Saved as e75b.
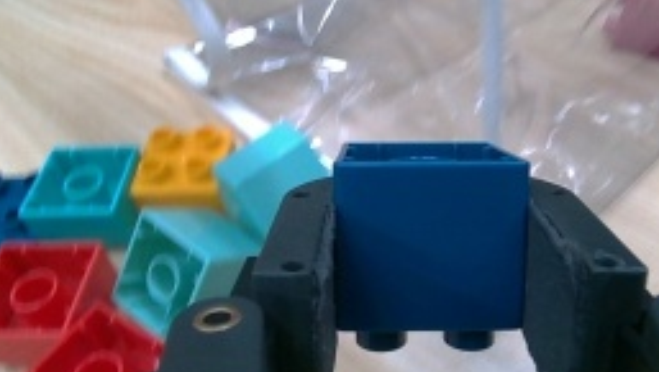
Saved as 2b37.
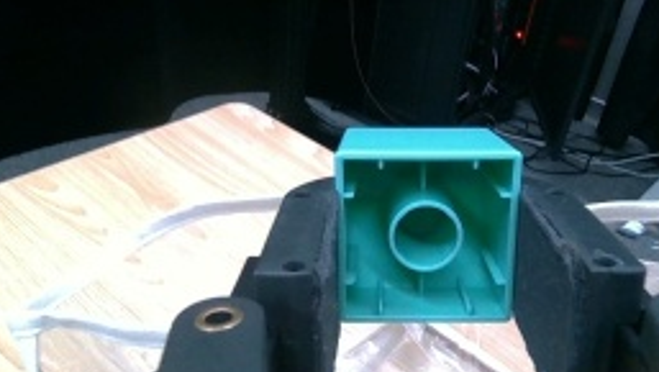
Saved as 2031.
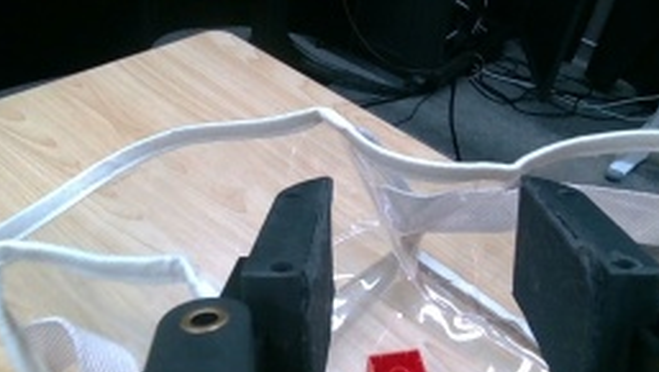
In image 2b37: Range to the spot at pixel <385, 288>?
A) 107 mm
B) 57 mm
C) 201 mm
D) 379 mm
A
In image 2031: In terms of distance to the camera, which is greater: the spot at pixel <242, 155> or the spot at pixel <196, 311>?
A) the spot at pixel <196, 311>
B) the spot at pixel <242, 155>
B
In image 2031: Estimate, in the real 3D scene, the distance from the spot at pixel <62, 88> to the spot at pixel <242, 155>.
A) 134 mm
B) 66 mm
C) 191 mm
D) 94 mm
C
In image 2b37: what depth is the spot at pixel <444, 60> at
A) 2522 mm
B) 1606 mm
B
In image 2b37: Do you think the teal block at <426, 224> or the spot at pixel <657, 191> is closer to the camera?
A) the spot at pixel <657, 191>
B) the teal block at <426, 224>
B
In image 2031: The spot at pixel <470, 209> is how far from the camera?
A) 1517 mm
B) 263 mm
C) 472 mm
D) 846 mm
B
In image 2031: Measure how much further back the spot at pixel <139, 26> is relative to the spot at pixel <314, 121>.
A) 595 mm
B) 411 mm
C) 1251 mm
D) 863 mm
C
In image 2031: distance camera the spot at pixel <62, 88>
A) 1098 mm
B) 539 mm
B
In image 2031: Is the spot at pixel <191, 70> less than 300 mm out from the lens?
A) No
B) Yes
A
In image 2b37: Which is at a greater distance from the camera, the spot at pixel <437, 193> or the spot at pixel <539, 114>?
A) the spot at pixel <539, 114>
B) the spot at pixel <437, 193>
A
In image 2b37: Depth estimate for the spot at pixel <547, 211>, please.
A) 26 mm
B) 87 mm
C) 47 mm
B
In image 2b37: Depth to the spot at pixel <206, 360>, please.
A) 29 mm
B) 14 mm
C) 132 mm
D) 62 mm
D
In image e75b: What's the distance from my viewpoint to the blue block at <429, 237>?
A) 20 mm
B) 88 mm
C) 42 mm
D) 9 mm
B
